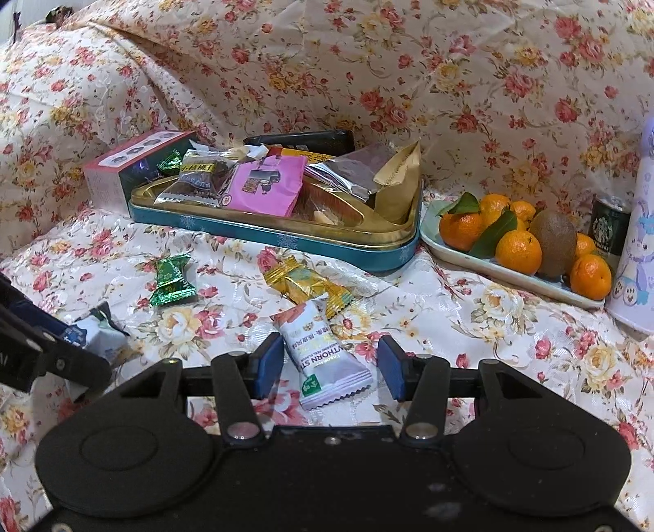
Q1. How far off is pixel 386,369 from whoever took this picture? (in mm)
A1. 120 mm

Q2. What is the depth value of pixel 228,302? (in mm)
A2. 190 mm

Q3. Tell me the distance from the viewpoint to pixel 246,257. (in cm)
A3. 22.1 cm

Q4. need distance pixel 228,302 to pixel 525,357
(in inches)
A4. 7.6 in

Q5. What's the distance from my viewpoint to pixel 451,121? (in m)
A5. 0.279 m

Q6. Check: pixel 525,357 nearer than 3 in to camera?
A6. no

